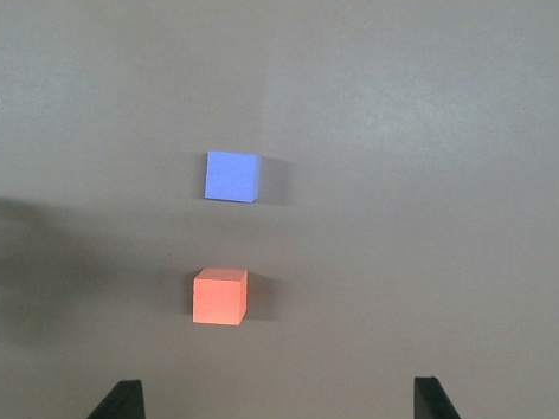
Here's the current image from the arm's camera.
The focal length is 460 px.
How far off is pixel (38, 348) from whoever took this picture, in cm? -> 70.3 centimeters.
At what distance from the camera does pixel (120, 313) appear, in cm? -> 68.4 centimeters.
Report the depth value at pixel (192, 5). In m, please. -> 0.623 meters.
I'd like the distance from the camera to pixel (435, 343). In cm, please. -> 64.5 centimeters.
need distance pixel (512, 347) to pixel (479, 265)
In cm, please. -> 13.3 centimeters.
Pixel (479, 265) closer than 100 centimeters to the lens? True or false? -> True.
